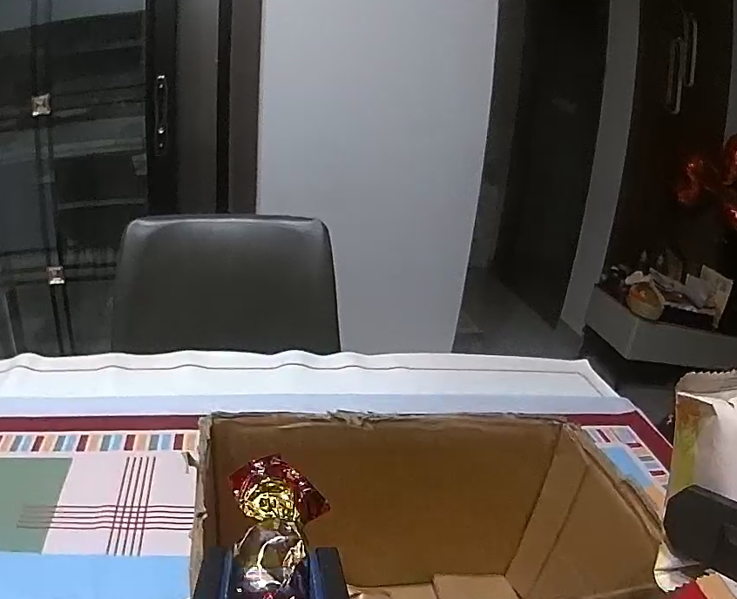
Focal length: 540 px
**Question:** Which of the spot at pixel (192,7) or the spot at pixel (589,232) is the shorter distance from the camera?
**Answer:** spot at pixel (192,7)

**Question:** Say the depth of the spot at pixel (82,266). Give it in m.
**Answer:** 1.40

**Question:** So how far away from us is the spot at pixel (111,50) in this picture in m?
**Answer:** 1.19

